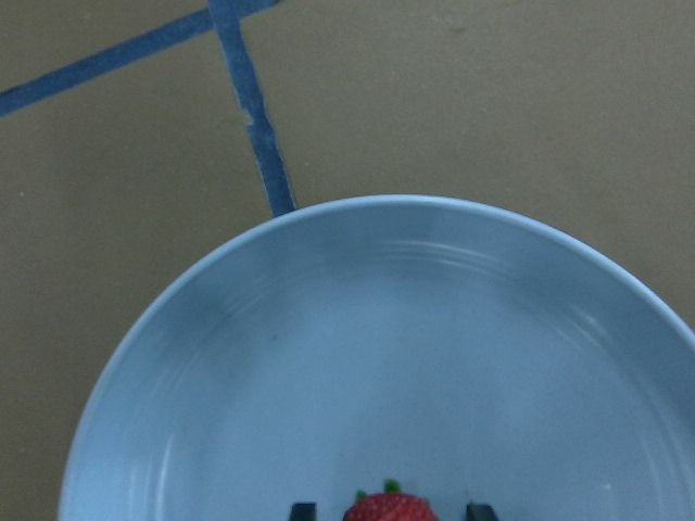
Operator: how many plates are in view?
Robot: There is one plate in view.
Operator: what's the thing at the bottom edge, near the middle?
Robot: It's a red object with small green bits on top, possibly a toy strawberry or tomato.
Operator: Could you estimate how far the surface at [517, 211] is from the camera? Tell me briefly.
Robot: The surface at [517, 211] lies at roughly 169 mm from the camera.
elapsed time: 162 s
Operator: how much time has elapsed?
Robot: 162 s have elapsed.
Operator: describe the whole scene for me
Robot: A large light blue dish sits on a brownish surface marked with strips of blue tape. A red item with green bits on top is partly visible at the bottom edge, between two dark tips that look like the gripper's fingers.
